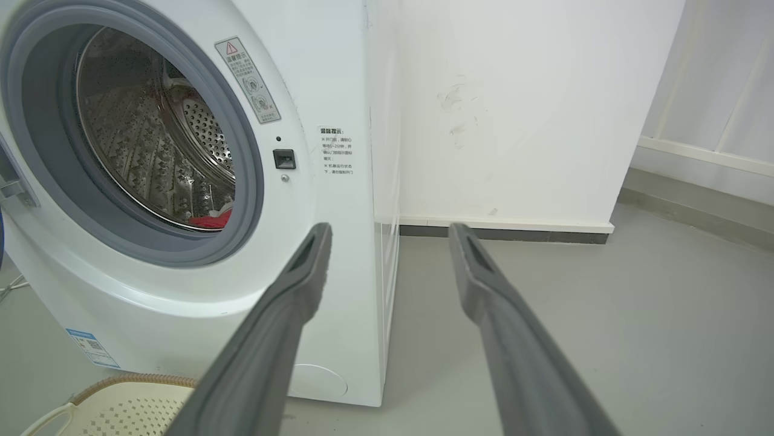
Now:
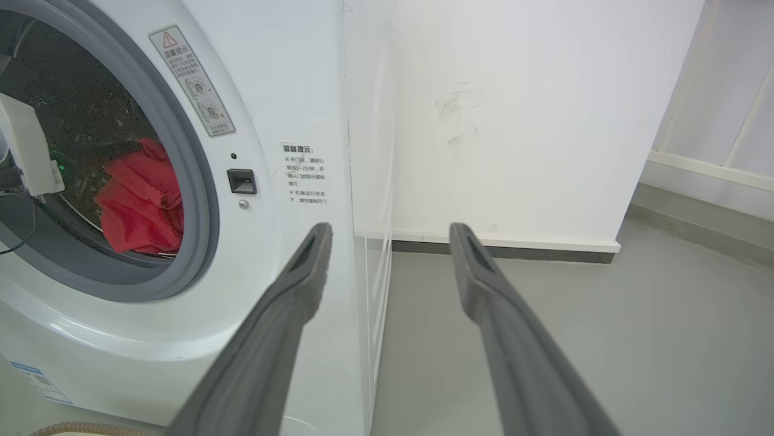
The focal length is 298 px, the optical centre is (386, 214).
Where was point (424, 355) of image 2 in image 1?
[429, 324]
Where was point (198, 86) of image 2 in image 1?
[253, 84]
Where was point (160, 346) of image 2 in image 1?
[205, 305]
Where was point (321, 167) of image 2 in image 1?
[350, 145]
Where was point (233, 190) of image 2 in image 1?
[277, 166]
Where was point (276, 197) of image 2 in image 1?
[312, 170]
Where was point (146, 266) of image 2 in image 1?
[191, 238]
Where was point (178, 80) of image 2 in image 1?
[236, 79]
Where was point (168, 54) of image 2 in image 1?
[229, 59]
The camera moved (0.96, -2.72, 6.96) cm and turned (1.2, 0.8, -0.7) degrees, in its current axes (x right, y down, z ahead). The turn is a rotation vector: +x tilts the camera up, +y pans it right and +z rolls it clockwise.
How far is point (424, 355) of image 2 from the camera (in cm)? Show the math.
In image 1: (429, 324)
Lens distortion: small
Without the rotation = (429, 324) rotated by (-1.2, -0.8, 0.7) degrees = (424, 331)
Shift in y = 331 - 355 = -24 px
Pixels from centre = 331 - 214 = 117 px
Depth = (focal length * move down - pixels from centre * move ahead) / shift = (298 * (-2.72) - 117 * 6.96) / (-24) = (-810.56 - 814.32) / (-24) = -1624.88 / (-24) = 67.7 cm
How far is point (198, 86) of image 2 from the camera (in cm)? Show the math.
In image 1: (253, 84)
Lens distortion: small
Without the rotation = (253, 84) rotated by (-1.2, -0.8, 0.7) degrees = (251, 89)
Shift in x = 251 - 198 = 53 px
Pixels from centre = 251 - 386 = -135 px
Depth = (focal length * move right - pixels from centre * move ahead) / shift = (298 * 0.96 - (-135) * 6.96) / 53 = (286.08 - (-939.6)) / 53 = 1225.68 / 53 = 23.1 cm
